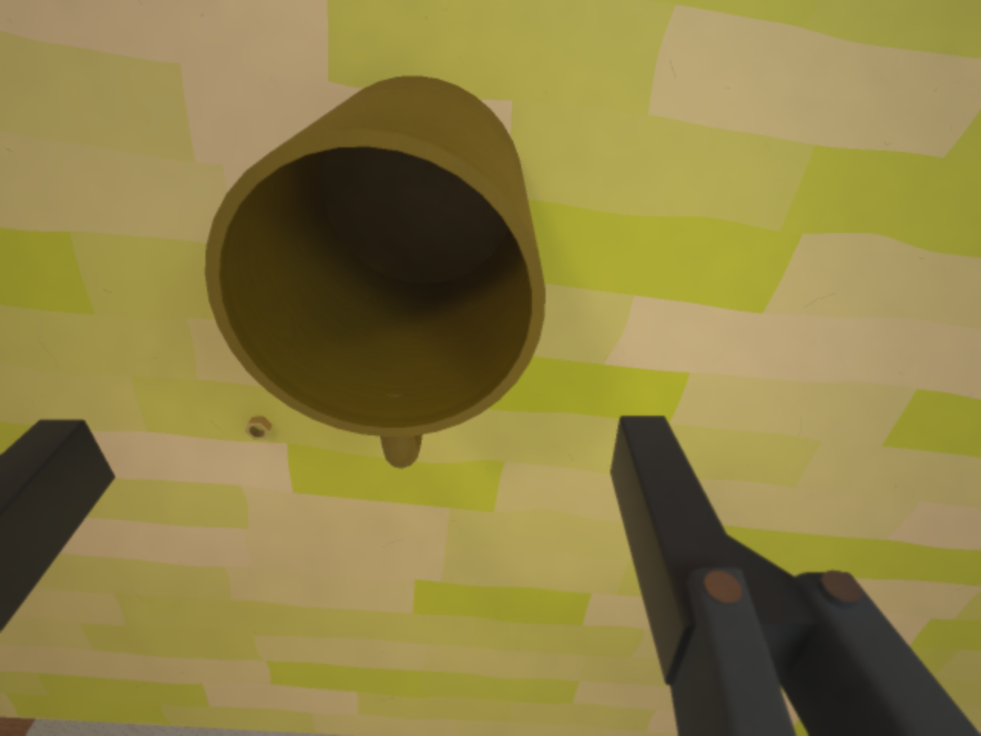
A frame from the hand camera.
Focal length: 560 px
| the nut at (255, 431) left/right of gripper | Left. |
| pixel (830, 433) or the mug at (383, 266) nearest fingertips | The mug at (383, 266). |
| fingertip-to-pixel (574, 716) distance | 395 millimetres. |
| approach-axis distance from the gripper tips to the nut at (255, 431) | 117 millimetres. |
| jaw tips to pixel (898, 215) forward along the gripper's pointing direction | 120 millimetres. |
